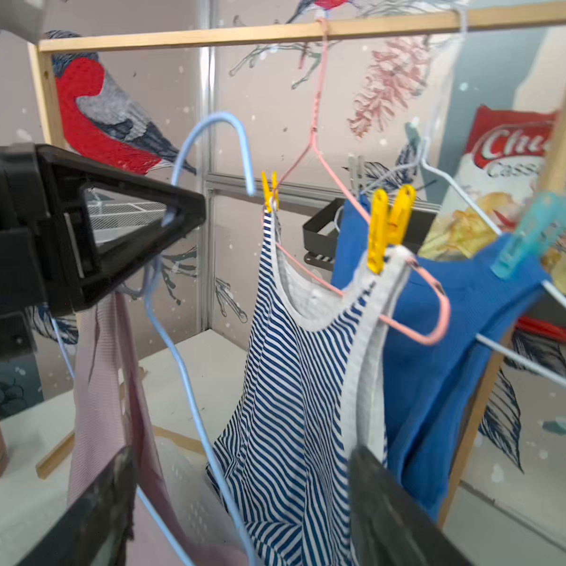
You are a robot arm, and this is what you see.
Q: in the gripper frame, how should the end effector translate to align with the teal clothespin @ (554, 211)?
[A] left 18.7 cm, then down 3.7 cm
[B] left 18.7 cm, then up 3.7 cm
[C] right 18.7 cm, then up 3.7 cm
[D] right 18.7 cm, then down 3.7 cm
[C] right 18.7 cm, then up 3.7 cm
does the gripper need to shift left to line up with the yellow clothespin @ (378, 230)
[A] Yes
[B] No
[B] No
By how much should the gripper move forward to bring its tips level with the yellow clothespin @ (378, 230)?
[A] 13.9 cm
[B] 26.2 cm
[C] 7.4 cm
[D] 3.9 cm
[A] 13.9 cm
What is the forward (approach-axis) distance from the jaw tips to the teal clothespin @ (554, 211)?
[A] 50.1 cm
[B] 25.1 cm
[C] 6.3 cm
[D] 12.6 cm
[D] 12.6 cm
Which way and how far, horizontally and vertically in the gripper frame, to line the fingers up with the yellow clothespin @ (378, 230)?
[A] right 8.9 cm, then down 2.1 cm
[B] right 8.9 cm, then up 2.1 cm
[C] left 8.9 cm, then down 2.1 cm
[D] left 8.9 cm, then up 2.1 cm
[B] right 8.9 cm, then up 2.1 cm
